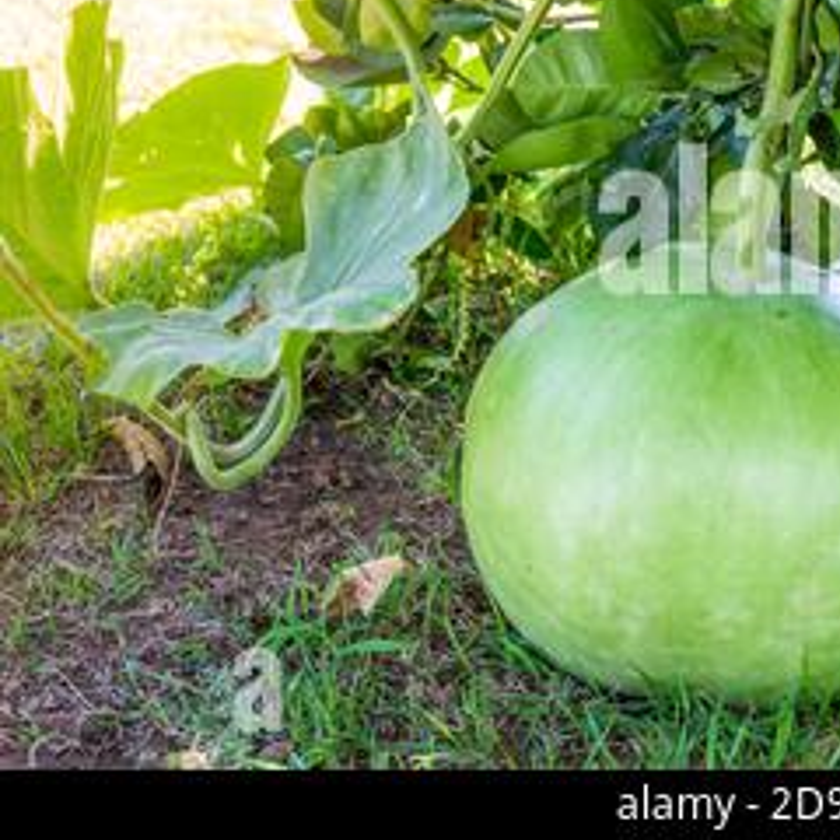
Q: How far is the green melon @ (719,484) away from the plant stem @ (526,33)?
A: roughly 0.3 m
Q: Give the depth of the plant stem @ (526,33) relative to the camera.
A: I'd estimate 1.6 m.
